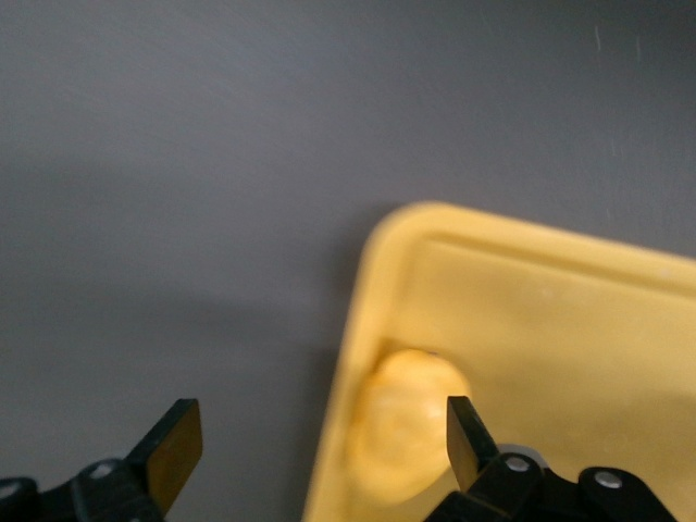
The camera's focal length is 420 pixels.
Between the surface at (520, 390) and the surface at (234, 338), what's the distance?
Roughly 0.19 meters
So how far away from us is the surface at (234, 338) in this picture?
Roughly 0.27 meters
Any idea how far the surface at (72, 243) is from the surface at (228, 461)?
Roughly 0.18 meters
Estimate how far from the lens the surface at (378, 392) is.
Roughly 0.23 meters
